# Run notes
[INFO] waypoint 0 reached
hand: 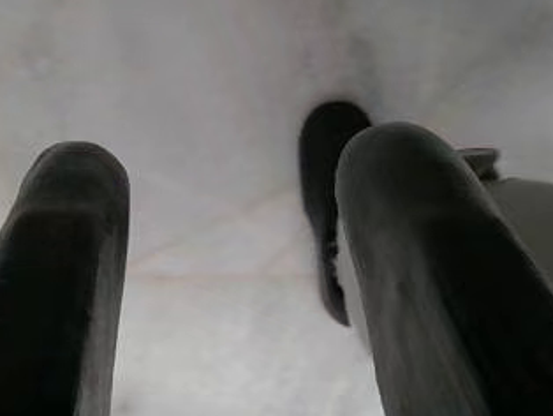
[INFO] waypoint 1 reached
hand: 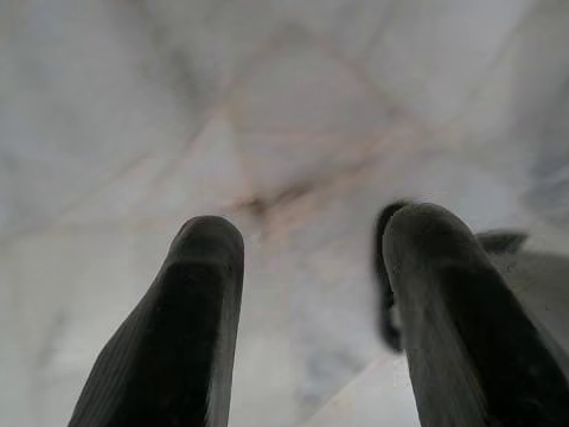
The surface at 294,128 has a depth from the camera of 25 inches.
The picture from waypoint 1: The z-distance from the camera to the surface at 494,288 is 3 inches.
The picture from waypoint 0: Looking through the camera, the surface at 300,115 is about 25 inches away.
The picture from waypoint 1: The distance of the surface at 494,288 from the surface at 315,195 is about 22 inches.
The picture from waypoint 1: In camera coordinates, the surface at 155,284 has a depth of 3 inches.
